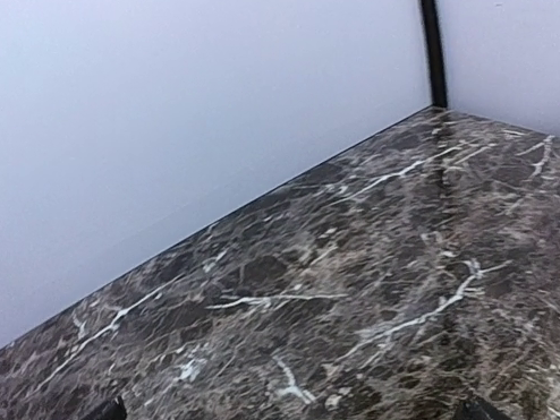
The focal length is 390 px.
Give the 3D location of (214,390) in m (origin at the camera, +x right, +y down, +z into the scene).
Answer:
(-0.066, 0.179, 0.356)

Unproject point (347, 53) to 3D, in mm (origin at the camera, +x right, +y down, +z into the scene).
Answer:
(127, -298, 695)

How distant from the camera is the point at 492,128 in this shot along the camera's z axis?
660mm

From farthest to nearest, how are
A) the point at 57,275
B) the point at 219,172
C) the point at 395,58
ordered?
the point at 395,58 > the point at 219,172 > the point at 57,275

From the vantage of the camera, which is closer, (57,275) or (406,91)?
(57,275)

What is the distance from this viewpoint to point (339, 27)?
668 mm

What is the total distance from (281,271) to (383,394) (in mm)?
216

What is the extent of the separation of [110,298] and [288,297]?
0.904ft

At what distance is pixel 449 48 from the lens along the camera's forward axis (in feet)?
2.573

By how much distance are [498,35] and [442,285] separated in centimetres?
58.5

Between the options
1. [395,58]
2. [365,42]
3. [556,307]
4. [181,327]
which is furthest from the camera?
[395,58]

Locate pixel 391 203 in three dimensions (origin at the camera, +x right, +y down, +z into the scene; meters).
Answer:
(0.160, -0.010, 0.544)

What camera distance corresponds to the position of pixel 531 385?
26.3 cm

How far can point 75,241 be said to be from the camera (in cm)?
53.8

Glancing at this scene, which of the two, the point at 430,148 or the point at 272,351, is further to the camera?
the point at 430,148

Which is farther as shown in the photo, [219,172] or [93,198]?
[219,172]

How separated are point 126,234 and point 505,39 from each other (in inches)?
31.64

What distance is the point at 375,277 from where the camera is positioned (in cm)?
43.1

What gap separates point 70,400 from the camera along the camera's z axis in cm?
37.6

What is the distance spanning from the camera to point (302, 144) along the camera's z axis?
0.706m

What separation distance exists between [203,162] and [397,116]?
451 millimetres

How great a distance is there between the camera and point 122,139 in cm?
53.5

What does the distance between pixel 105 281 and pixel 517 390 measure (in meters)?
0.581
